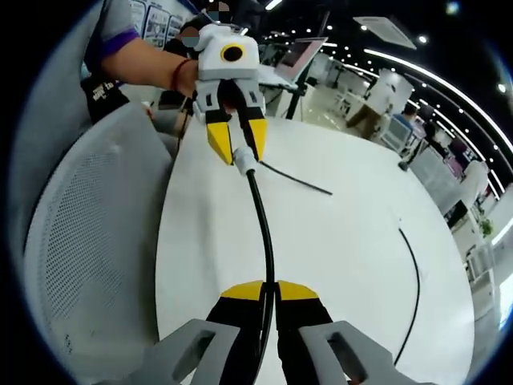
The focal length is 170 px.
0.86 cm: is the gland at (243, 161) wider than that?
Yes.
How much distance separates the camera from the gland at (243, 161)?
Roughly 163 mm.
